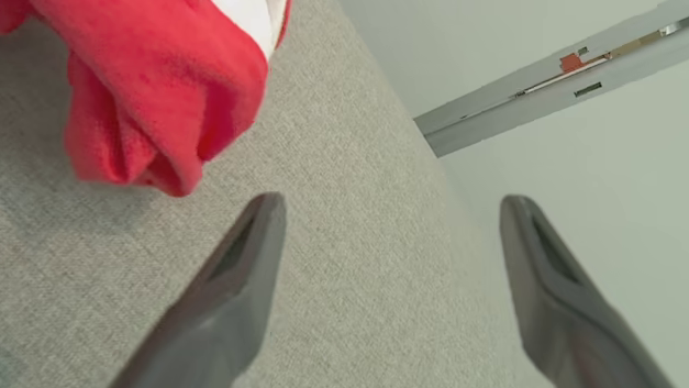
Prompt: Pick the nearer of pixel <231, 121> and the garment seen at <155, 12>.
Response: The garment seen at <155, 12>, by the look of it.

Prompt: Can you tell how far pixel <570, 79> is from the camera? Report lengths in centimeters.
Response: I'd estimate 67.9 cm.

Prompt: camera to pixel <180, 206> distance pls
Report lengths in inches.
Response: I'd say 8.0 in.

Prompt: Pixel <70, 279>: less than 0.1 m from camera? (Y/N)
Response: N

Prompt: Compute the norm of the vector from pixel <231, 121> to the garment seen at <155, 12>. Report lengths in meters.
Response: That's roughly 0.044 m.

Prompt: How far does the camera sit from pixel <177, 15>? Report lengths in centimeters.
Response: 12.9 cm, roughly.

